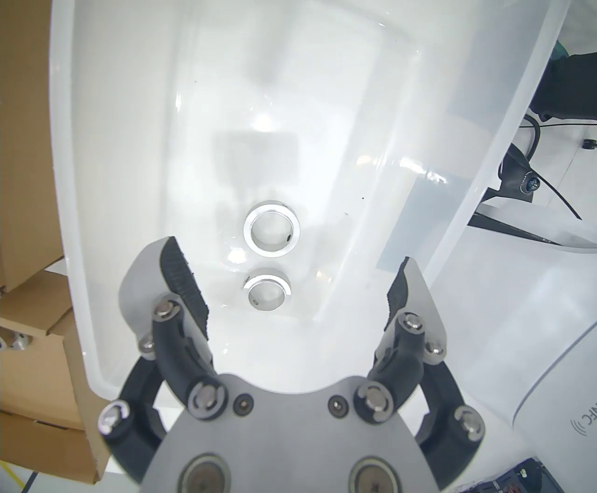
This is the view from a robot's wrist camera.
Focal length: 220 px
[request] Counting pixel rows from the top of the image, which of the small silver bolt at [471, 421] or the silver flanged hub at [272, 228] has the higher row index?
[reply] the small silver bolt
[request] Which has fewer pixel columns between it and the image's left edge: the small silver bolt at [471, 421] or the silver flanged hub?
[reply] the silver flanged hub
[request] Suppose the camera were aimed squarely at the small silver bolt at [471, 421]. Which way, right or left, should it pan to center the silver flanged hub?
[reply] left
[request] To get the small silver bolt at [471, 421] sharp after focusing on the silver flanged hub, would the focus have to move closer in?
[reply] yes
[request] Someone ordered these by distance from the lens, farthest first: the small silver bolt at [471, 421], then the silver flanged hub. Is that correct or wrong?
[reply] wrong
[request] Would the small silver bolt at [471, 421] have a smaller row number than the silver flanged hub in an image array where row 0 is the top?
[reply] no
